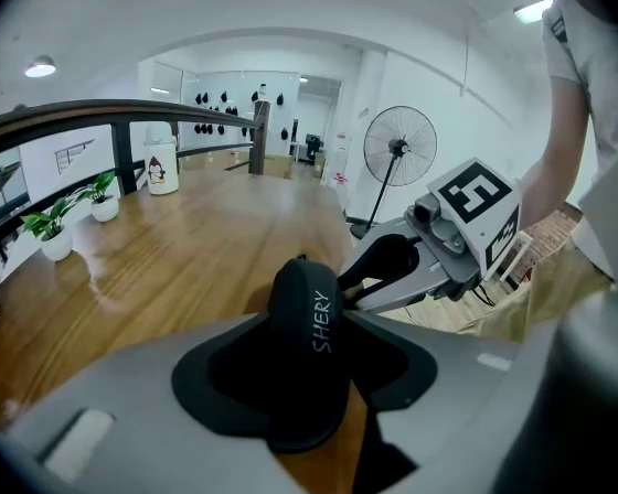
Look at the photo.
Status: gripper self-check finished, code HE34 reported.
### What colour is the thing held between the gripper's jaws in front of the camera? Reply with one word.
Black

### i need the depth for the point at (x=310, y=201)
Round it.
46 centimeters.

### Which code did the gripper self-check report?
The self-check reported code HE34.

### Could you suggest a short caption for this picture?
Grippers at work over a wooden table

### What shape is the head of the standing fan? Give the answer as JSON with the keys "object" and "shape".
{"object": "standing fan head", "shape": "round"}

